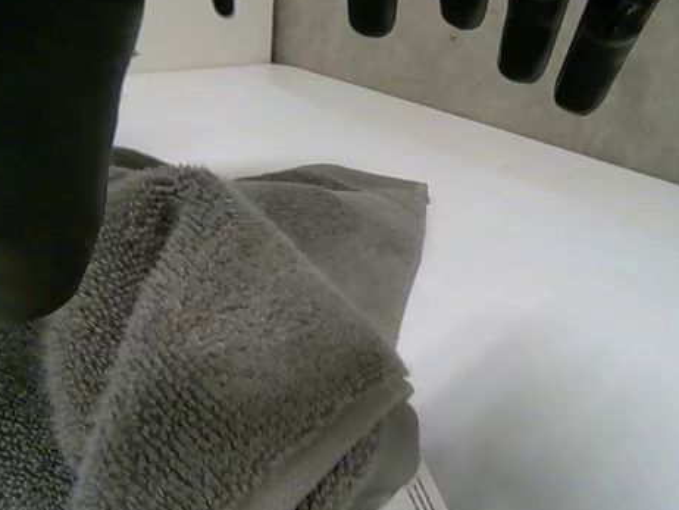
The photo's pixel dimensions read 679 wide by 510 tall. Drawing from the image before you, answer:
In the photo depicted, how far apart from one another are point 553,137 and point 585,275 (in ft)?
1.191

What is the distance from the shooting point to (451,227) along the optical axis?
45.3 cm

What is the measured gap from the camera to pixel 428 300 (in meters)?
0.354

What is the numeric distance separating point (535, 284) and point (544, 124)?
402 millimetres

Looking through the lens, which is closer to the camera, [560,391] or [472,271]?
[560,391]

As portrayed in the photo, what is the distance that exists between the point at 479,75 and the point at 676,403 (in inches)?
22.25

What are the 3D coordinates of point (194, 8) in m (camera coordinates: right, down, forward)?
(-0.220, -0.375, 0.867)

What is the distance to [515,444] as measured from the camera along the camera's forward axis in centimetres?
25.9

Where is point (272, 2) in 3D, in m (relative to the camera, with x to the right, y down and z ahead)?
(-0.114, -0.430, 0.970)

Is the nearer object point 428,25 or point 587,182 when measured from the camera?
point 587,182

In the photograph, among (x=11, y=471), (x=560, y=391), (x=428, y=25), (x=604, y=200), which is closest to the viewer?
(x=11, y=471)

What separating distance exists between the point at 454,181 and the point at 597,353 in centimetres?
26.4

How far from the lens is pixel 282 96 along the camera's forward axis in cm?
80.3

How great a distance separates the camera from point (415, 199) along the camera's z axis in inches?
19.23

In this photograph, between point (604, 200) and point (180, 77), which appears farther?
point (180, 77)

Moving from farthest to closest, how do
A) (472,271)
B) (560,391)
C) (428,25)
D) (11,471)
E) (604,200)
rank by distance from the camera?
(428,25)
(604,200)
(472,271)
(560,391)
(11,471)

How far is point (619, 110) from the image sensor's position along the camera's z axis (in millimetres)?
654

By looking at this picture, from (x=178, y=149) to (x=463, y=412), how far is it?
0.400m

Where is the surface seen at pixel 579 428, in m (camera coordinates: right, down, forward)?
(0.113, 0.081, 0.271)

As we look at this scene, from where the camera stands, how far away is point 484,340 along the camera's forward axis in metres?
0.324

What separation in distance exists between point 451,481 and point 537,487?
3.6 centimetres

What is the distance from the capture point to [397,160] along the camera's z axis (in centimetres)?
59.6

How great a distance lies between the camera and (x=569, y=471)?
24.9cm
